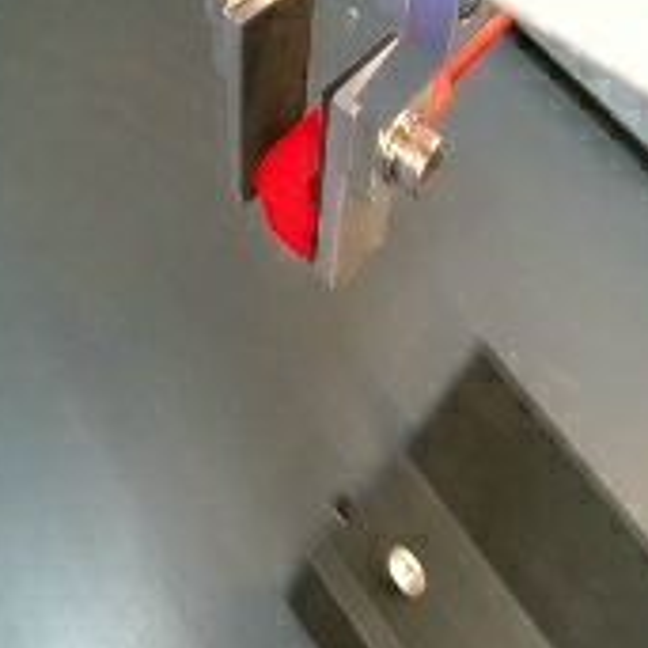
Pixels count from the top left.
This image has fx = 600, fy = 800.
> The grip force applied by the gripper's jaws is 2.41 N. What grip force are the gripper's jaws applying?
The gripper's jaws are applying a grip force of 2.41 N.
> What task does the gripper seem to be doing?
It seems to be holding a small item above a dark surface, perhaps to move or place it.
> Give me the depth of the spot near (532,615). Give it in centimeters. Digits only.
20.2
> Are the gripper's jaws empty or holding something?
Holding something
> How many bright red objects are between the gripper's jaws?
There is one bright red object between the jaws.
